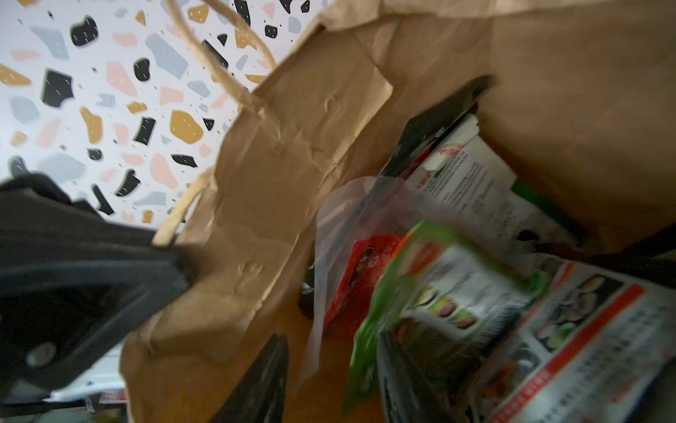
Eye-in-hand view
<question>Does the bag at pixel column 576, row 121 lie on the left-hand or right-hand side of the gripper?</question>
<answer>Right</answer>
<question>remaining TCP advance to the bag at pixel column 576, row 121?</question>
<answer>70 mm</answer>
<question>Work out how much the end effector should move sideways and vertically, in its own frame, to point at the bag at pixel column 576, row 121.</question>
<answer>Right: 128 mm and up: 72 mm</answer>
